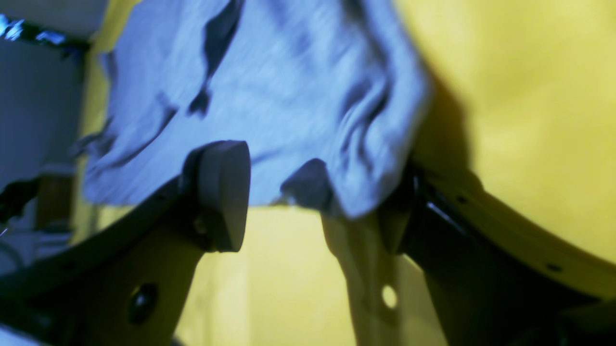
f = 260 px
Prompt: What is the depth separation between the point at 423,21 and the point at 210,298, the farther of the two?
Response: 9.8cm, approximately.

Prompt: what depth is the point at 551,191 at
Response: Its depth is about 8.1cm.

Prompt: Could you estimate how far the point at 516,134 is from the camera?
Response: 8.8cm or so.

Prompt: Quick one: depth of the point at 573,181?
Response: The camera is 7.8cm from the point at 573,181.

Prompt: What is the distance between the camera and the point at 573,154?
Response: Close to 7.8cm.

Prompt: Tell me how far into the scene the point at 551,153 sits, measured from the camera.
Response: The depth is 8.1cm.

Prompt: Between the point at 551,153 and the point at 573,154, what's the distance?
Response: 0.5cm or so.

